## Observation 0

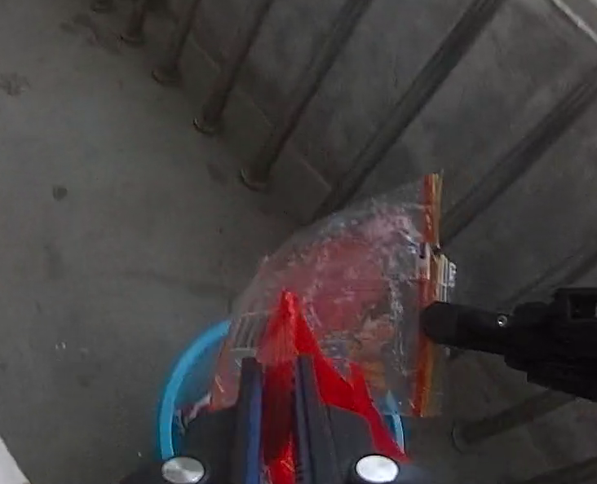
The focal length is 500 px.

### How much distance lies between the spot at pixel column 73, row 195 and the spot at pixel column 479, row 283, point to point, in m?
Roughly 0.681 meters.

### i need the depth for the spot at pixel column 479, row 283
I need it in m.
Roughly 0.816 meters.

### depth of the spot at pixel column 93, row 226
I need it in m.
Roughly 0.713 meters.

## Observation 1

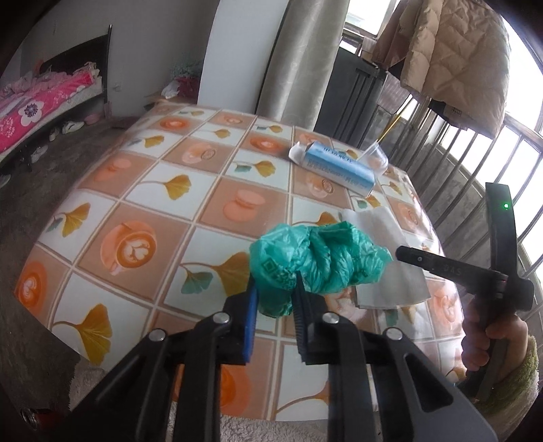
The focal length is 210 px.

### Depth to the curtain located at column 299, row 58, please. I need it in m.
Roughly 0.616 meters.

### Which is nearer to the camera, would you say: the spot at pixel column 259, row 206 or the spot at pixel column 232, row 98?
The spot at pixel column 259, row 206.

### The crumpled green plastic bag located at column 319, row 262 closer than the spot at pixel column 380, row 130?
Yes.

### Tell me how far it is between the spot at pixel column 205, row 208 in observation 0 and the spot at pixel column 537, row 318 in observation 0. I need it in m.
Roughly 0.703 meters.

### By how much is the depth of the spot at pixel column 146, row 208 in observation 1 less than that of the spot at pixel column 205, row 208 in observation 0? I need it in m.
0.624 meters.

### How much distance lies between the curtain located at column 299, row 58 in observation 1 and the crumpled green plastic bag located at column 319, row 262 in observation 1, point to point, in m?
Roughly 0.859 meters.

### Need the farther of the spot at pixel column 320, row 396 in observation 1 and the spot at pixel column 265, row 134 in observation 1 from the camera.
The spot at pixel column 265, row 134 in observation 1.

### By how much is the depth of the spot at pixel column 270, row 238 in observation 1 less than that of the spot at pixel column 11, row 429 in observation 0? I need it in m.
0.394 meters.

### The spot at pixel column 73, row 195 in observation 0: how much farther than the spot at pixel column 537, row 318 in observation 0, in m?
Roughly 0.556 meters.

